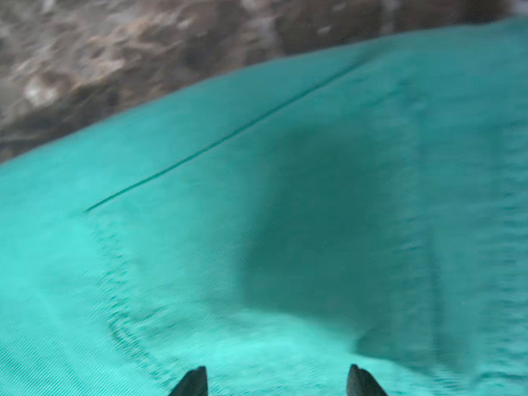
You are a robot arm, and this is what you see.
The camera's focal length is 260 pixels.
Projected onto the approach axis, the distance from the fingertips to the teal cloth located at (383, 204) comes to 4.1 cm.
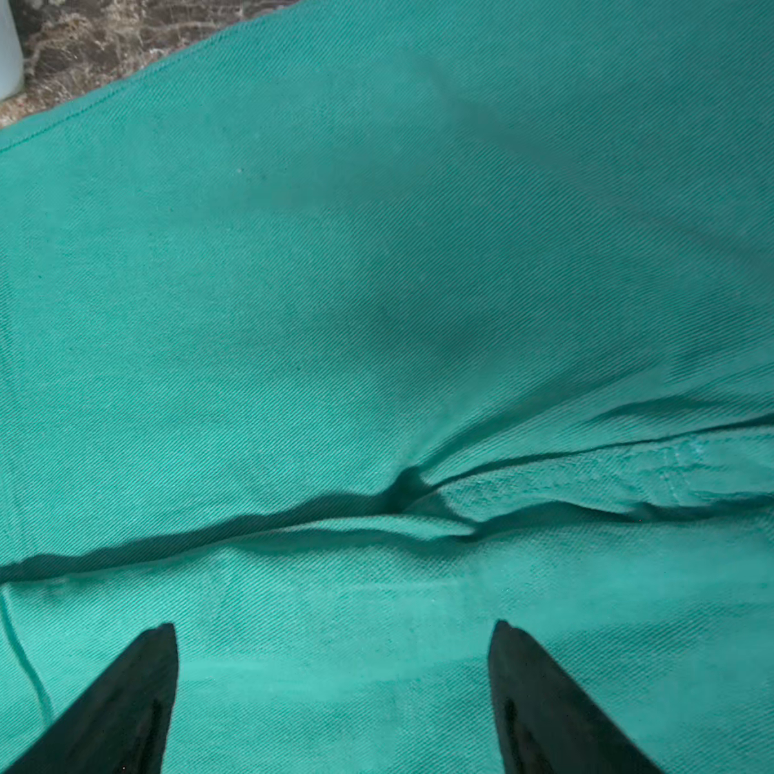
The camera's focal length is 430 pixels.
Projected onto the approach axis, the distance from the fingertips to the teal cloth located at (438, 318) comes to 11.8 cm.
